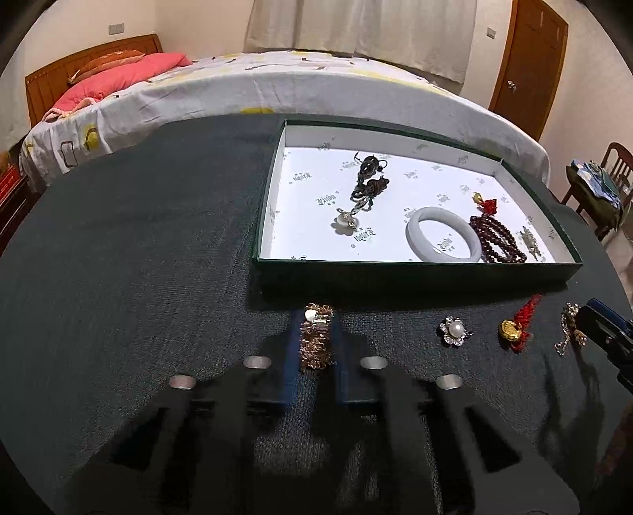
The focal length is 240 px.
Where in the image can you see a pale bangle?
(443, 234)

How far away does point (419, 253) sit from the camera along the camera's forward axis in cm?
17.0

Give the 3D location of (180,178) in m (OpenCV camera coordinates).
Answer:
(-0.145, -0.082, 0.220)

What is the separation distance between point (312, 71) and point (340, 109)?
0.109m

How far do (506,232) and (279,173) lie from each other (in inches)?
9.17

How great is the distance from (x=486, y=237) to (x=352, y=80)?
41.9 cm

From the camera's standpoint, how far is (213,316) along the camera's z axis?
13.0 centimetres

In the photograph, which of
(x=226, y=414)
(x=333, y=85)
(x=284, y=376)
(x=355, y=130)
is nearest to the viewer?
(x=226, y=414)

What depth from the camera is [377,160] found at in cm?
23.9

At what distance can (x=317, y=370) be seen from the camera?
11.6cm

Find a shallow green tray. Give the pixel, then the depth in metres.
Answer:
[415, 277], 0.130 metres

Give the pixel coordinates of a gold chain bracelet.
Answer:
(315,345)

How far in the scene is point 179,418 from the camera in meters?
0.044

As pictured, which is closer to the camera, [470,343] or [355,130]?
[470,343]

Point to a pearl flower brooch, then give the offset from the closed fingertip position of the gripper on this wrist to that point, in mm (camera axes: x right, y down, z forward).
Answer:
(455, 331), offset (86, 11, -3)

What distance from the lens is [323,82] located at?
0.410m

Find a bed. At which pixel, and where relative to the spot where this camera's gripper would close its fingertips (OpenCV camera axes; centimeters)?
(277, 91), offset (-8.2, -37.7, 29.1)

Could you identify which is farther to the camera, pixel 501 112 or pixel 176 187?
pixel 501 112

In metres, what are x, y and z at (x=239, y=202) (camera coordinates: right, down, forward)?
(-0.066, -0.046, 0.198)

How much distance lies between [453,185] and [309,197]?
0.180 m

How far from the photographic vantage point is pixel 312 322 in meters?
0.124

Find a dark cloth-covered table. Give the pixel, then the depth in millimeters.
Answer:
[139, 258], 150 millimeters

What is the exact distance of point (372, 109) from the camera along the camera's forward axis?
434mm
